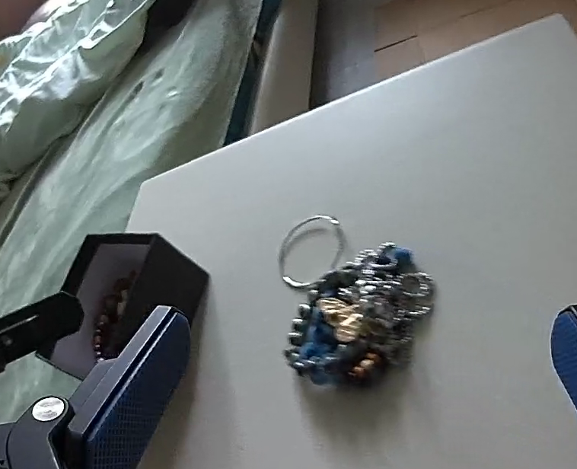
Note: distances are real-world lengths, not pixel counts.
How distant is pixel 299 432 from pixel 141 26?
76.4 centimetres

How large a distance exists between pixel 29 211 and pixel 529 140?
727 millimetres

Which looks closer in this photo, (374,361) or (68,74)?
(374,361)

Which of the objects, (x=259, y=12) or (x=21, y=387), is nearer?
(x=21, y=387)

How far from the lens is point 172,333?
0.110 m

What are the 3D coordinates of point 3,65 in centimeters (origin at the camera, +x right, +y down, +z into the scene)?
(-99.9, -52.7, 131.3)

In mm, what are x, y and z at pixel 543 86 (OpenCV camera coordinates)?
(164, -95, 261)

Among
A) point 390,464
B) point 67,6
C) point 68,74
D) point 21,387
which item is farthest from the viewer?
point 67,6

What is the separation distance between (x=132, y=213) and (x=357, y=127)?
0.906 feet

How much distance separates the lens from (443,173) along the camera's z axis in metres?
0.278

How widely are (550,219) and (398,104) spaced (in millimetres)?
158

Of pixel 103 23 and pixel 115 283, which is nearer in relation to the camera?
pixel 115 283

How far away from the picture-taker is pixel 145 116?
0.624 m

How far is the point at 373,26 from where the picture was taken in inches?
49.77

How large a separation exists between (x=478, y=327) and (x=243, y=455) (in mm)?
152

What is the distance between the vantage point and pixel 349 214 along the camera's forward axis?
0.308m

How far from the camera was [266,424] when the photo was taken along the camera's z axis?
25.7cm

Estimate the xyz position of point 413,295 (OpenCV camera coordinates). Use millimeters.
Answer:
(66, 33, 245)

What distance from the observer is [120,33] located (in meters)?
0.766

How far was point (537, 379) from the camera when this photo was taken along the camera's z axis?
0.602 feet

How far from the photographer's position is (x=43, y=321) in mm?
176

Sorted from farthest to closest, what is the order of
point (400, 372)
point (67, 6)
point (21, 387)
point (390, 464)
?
1. point (67, 6)
2. point (21, 387)
3. point (400, 372)
4. point (390, 464)

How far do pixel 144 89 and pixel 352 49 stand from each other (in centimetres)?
76.2
